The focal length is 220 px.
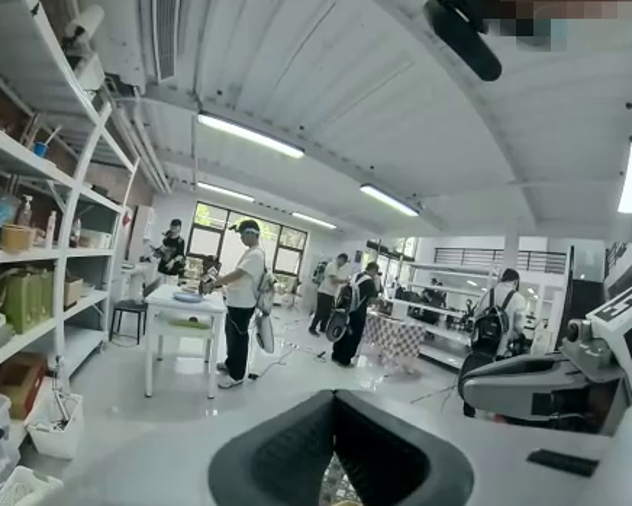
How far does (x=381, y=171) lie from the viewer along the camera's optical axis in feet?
10.312

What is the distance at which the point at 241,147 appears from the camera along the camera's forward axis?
3.297m

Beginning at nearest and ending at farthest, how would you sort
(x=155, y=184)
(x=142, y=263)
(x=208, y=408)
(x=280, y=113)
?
(x=208, y=408), (x=280, y=113), (x=142, y=263), (x=155, y=184)

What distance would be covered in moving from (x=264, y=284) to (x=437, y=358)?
320.1 cm

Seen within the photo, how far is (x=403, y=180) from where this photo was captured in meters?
3.199

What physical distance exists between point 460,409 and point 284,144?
352.3 cm

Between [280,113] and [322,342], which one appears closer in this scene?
[280,113]

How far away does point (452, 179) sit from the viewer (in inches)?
106.01

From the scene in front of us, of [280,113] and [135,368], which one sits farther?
[280,113]

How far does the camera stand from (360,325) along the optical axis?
2712 millimetres

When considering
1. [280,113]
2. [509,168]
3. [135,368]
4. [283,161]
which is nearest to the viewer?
[135,368]

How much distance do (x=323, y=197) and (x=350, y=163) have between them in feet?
5.254

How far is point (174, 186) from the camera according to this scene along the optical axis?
488.6cm

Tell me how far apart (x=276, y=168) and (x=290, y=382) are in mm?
3403

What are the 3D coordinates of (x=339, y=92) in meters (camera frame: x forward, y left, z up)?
(1.896, -0.208, 1.563)

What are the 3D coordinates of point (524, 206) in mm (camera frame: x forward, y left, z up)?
(2487, -3080, 809)

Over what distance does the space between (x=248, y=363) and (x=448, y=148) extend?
3.395 meters

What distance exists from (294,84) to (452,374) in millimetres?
4377

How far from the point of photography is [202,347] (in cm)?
241.7

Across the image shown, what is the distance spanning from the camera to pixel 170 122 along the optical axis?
2736 millimetres

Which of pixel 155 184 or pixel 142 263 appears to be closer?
pixel 142 263

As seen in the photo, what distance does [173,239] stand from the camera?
10.685 feet

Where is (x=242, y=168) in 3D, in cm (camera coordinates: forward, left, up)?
(410.4, 141.7, 165.0)
